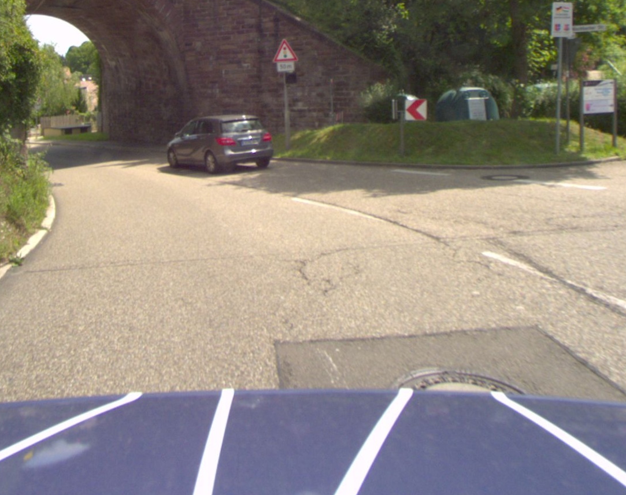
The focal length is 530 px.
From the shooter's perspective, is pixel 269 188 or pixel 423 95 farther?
pixel 423 95

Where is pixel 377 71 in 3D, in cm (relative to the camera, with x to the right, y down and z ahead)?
(242, -666, 1982)

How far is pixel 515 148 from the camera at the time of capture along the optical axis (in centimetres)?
1302

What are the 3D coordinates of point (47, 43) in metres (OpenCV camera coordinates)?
(-26.83, -19.98, 47.01)

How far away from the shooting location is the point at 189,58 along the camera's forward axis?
21.4m

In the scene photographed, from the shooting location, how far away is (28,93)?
28.0ft

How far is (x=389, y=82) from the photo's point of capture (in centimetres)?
1602

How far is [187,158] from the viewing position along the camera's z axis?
1482cm

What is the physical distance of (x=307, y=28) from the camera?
19901mm

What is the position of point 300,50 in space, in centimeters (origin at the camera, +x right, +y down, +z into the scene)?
(-48, -780, 2027)

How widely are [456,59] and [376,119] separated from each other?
8032 millimetres

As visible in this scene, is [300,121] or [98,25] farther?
[98,25]

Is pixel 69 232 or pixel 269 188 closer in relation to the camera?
pixel 69 232

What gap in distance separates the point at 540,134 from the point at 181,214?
9210 millimetres

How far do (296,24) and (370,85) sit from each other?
3.85 meters

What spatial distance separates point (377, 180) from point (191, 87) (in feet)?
42.7

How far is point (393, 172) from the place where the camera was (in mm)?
13109

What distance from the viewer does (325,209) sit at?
9.08m

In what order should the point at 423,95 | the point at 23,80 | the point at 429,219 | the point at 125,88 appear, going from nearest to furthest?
the point at 429,219
the point at 23,80
the point at 423,95
the point at 125,88

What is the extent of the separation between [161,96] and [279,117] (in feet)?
21.7

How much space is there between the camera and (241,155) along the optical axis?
41.7ft

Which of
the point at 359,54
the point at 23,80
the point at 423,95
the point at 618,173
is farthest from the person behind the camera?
the point at 423,95

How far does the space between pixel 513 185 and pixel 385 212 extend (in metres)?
3.20
